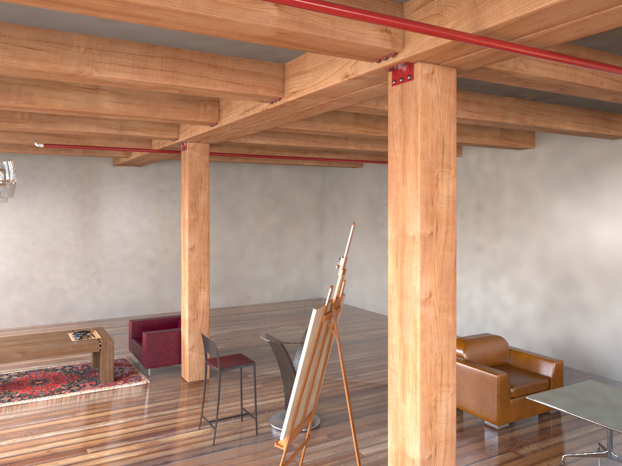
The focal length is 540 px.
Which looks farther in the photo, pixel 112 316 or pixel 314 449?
pixel 112 316

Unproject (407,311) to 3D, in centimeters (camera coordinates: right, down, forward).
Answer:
(57, 61, 316)

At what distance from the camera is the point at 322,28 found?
274cm

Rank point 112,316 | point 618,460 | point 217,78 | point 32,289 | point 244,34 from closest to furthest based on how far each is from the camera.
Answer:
point 244,34, point 217,78, point 618,460, point 32,289, point 112,316

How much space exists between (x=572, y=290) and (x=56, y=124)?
276 inches

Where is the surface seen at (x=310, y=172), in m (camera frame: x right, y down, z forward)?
(-0.01, -0.87, 13.18)

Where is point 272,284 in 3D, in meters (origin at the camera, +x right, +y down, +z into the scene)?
(-0.91, 1.79, 12.67)

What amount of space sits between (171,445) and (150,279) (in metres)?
6.56

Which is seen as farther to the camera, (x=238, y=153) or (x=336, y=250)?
(x=336, y=250)

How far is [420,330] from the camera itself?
3.07 metres

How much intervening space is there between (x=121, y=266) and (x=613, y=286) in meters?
8.75

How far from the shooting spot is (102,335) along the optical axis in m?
7.09

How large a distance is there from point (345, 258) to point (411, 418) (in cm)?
123

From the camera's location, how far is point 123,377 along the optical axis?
277 inches

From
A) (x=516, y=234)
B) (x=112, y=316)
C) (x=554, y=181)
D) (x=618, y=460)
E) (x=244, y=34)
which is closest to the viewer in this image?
(x=244, y=34)

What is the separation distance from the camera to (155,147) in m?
7.84

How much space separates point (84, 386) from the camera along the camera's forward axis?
21.9 feet

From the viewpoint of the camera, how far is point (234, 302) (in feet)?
40.0

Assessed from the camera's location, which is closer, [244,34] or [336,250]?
[244,34]

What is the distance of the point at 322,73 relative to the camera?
3772 millimetres

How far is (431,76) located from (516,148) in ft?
18.1

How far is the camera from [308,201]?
43.2ft

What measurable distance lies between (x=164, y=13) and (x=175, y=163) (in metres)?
9.37
